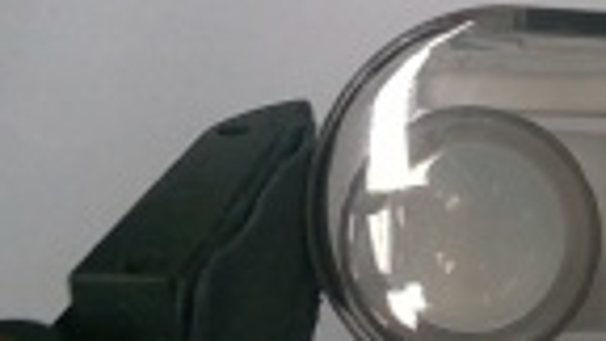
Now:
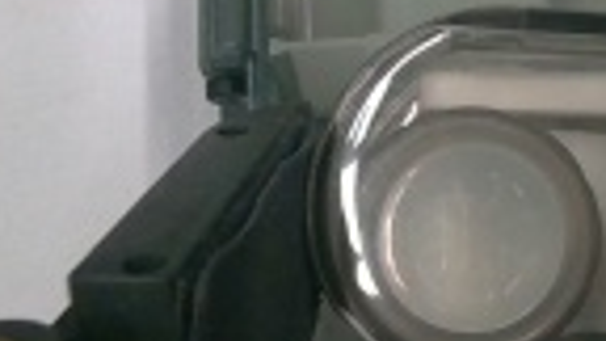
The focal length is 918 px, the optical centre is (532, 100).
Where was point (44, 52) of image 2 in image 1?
out of view
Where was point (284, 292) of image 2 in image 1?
on the gripper
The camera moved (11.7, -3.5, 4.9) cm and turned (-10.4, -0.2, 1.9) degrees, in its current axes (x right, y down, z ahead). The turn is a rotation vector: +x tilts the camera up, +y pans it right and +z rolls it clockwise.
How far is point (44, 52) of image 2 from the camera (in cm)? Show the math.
In image 1: out of view, so can't triangulate
Depth by eye ≈ 15.1 cm
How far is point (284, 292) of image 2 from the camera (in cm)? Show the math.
In image 1: it moves with the camera, so can't triangulate
Depth by eye ≈ 8.2 cm
